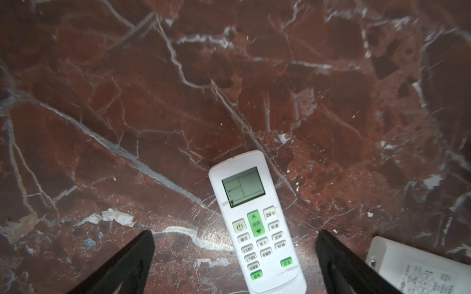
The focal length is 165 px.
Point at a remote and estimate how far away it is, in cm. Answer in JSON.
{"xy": [254, 218], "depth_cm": 15.6}
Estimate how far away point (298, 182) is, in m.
0.174
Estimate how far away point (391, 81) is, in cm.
17.5
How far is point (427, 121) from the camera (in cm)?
17.9
